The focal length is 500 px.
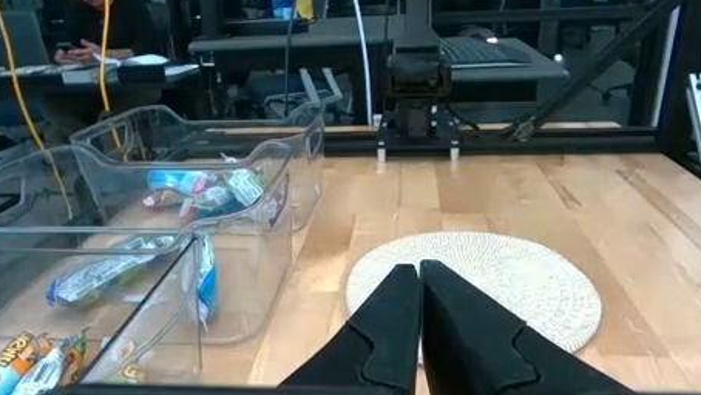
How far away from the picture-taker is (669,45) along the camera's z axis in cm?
69.9

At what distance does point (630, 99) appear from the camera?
0.77m

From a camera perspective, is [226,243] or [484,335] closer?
[484,335]

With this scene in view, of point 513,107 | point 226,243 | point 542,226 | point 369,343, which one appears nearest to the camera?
point 369,343

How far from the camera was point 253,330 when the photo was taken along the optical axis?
384 millimetres

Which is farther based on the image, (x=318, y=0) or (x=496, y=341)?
(x=318, y=0)

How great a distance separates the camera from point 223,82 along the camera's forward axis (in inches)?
44.96

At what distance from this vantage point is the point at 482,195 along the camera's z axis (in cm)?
60.8

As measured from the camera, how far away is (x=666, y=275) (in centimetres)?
42.7

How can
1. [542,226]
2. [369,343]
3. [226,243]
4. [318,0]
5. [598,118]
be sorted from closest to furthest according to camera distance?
[369,343] → [226,243] → [542,226] → [598,118] → [318,0]

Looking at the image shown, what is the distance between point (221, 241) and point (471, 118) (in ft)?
2.31

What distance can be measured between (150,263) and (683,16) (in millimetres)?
724

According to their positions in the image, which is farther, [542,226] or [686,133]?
[686,133]

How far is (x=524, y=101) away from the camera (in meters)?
1.06

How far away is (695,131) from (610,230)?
0.875ft

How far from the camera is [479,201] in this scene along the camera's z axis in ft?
1.95

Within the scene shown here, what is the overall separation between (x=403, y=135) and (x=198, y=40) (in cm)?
59.1

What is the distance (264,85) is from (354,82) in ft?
0.73

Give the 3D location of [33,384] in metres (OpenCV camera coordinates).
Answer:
(-0.187, 0.111, 0.293)

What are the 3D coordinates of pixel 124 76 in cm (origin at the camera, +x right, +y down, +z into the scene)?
(-92.1, -49.4, 203.1)

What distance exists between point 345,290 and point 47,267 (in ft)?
0.77

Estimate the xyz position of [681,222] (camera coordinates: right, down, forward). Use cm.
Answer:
(34.6, 2.7, 51.3)

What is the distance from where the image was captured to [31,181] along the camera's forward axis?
470 millimetres
